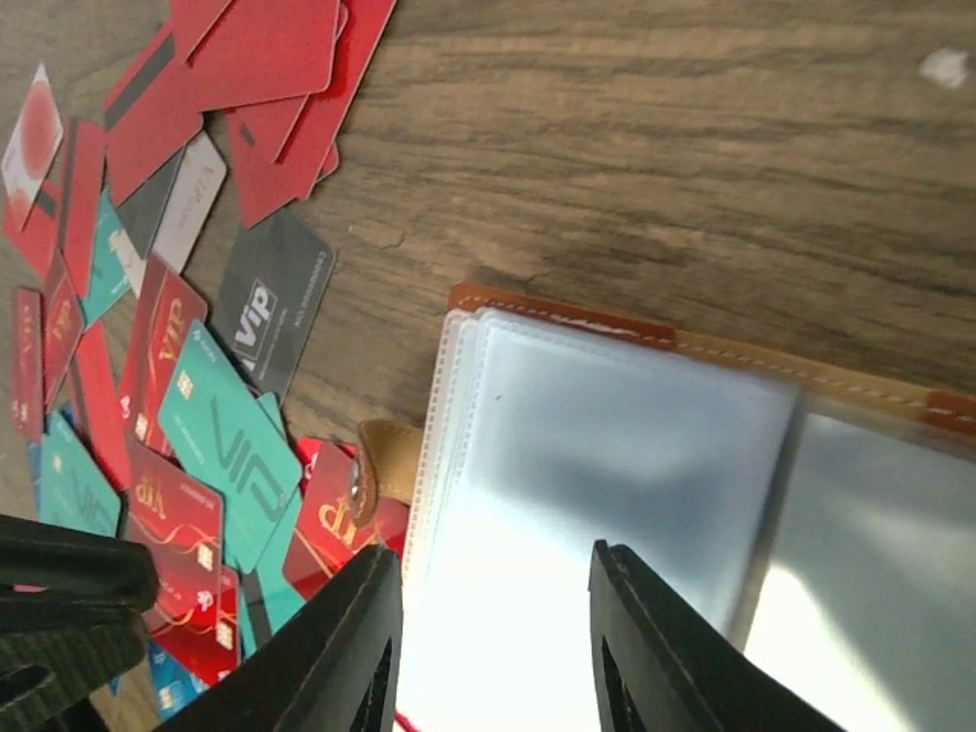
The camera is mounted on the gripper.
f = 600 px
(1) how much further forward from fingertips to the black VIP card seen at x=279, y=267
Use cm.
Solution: 12.4 cm.
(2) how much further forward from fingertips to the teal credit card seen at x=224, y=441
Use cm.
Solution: 11.5 cm.
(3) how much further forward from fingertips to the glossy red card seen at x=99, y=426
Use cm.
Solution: 18.2 cm.
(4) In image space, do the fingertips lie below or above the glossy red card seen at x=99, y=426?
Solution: Below.
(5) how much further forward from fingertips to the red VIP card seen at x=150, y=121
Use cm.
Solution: 19.9 cm.
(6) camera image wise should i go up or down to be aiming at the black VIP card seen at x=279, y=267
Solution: Up.
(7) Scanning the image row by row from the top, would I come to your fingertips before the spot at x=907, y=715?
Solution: Yes.
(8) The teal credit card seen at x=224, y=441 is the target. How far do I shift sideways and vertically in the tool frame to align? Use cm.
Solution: 10.0 cm left; 4.8 cm down.
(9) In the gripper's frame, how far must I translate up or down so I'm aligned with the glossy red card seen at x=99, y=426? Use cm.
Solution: 8.2 cm down.
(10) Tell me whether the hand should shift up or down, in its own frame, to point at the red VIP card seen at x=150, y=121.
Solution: Up.
